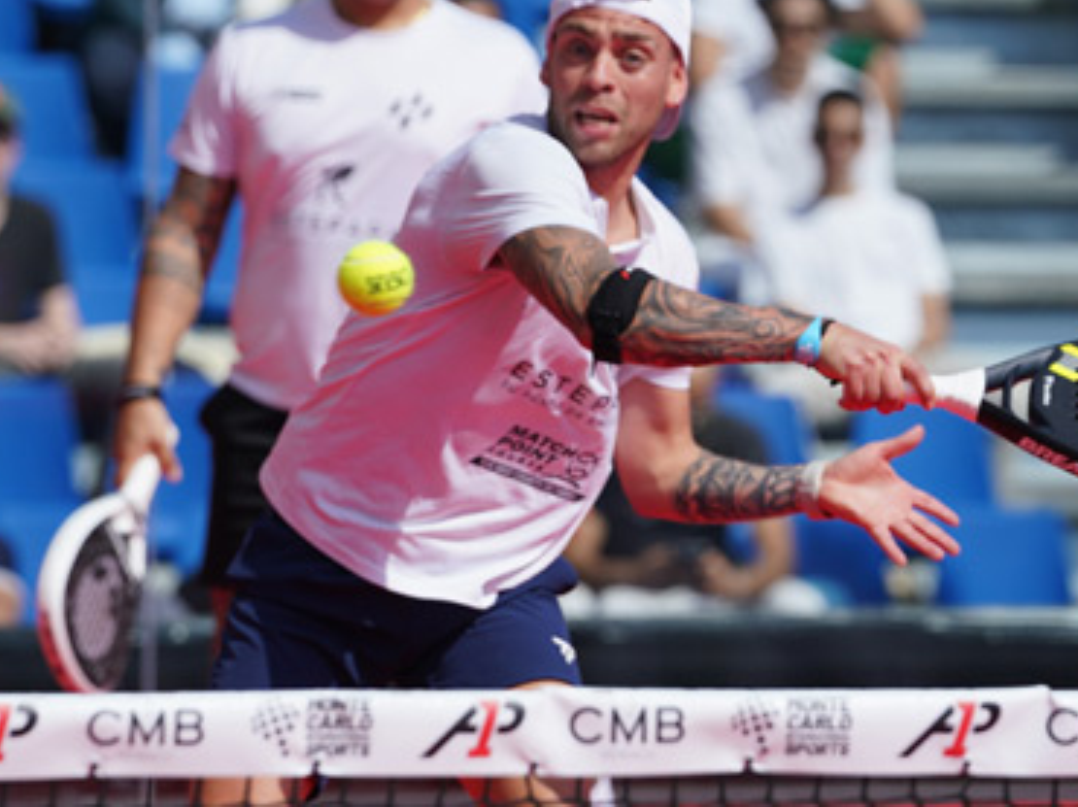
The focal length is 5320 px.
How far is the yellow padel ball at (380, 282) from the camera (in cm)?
776.6
